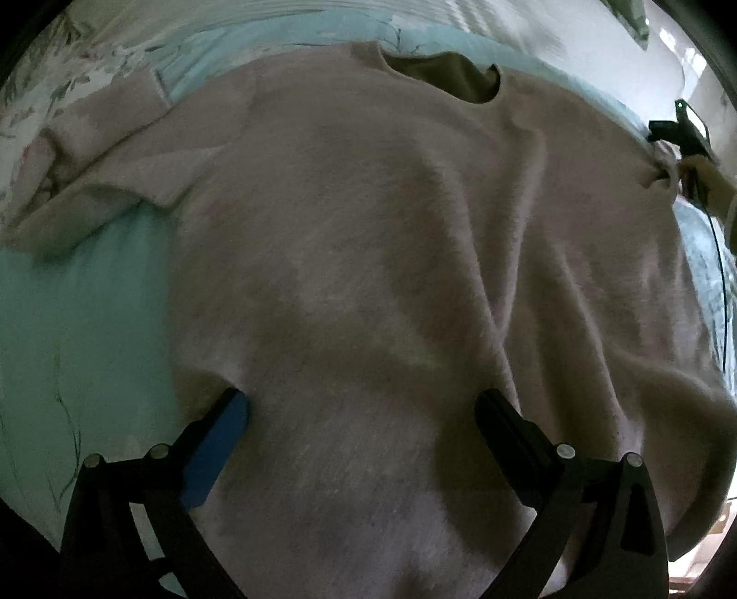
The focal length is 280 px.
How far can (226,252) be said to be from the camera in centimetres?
11.9

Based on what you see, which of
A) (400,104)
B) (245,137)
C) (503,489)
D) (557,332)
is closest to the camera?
(503,489)

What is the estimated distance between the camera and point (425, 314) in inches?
4.48

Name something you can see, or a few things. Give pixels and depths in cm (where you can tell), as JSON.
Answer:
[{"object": "mint floral bedsheet", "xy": [83, 314]}, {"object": "pale pink sweater", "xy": [369, 254], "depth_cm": 12.5}]

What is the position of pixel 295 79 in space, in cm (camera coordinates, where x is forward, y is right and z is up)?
(18.9, -6.0, 20.5)

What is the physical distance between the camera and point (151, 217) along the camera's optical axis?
0.430ft

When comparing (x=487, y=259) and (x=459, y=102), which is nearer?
(x=487, y=259)

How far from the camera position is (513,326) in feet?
0.40

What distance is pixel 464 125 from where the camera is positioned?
181 mm

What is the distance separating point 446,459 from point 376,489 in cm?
2.9

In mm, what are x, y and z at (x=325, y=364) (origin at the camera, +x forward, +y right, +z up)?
(106, -14, -21)

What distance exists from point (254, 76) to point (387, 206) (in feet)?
0.71

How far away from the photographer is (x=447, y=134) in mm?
171

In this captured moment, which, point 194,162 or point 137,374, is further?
point 194,162

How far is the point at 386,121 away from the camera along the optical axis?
0.17 m

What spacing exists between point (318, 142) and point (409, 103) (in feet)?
0.30

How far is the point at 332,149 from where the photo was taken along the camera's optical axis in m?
0.15

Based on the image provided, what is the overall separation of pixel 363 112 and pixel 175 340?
188 millimetres
